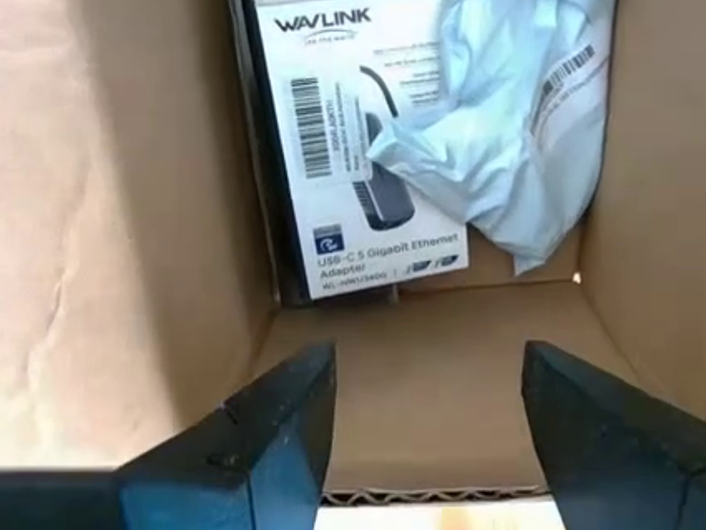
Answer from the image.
Operator: Camera view: the crumpled pale blue-white plastic wrap at 510,113 left or right of the gripper? Reply in plain English.
Robot: For the crumpled pale blue-white plastic wrap at 510,113, it's right.
Operator: Before grasping, in my camera's picture, do I need to go up or down to point straight at the crumpled pale blue-white plastic wrap at 510,113? Reply in plain English.
Robot: Shift up.
Operator: Could you estimate how far the crumpled pale blue-white plastic wrap at 510,113 is from the camera? Reply in plain English.
Robot: About 243 mm from the camera.
